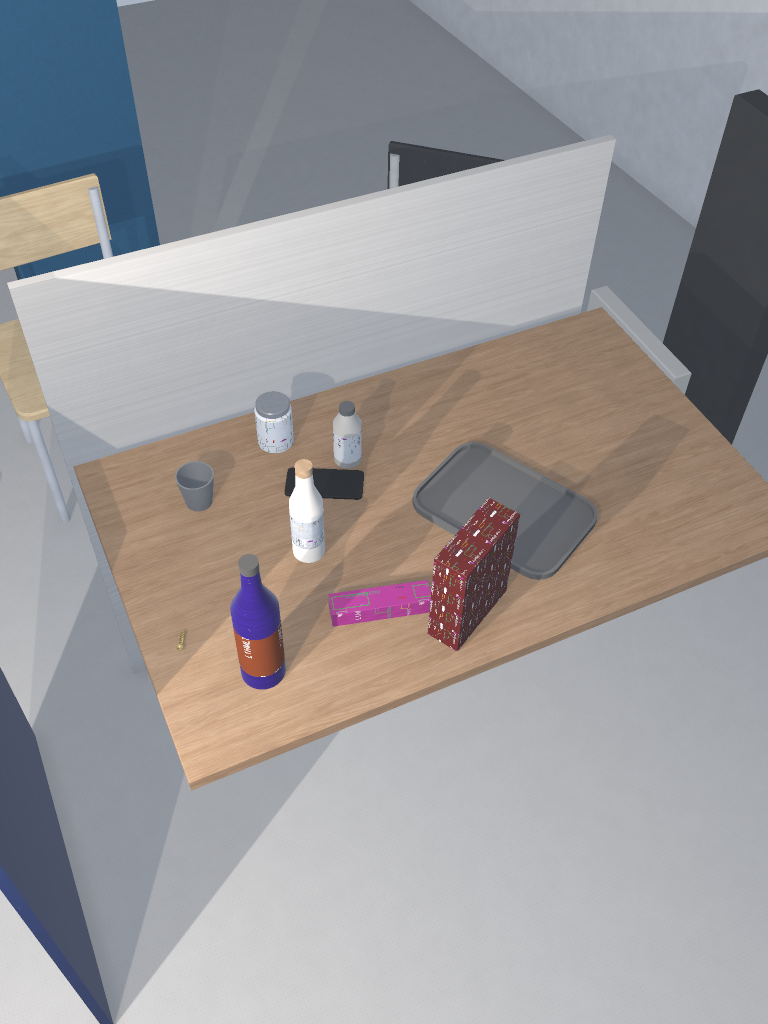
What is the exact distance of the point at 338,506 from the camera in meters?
1.973

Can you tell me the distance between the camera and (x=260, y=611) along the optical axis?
1558mm

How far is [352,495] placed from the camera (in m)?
1.981

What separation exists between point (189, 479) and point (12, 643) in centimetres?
116.6

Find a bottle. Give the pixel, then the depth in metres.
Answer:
(306,515), 1.780 metres

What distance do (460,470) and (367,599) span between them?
38.8cm

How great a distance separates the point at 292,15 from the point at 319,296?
12.846ft

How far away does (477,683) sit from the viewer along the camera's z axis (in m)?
2.767

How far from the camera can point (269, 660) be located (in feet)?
5.409

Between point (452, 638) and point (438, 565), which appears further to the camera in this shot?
point (452, 638)

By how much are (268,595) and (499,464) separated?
2.196 ft

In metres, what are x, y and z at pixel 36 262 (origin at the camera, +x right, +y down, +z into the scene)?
(-1.121, -0.805, 3.292)

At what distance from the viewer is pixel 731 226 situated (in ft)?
9.105

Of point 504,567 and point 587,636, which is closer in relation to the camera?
point 504,567

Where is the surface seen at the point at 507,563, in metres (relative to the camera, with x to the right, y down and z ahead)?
(0.213, 0.089, 1.765)

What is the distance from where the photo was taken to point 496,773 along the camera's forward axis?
2597 mm

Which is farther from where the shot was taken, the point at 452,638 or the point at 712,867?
the point at 712,867

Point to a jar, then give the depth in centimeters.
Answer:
(274,422), 198.8 centimeters

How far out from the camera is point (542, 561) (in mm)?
1890
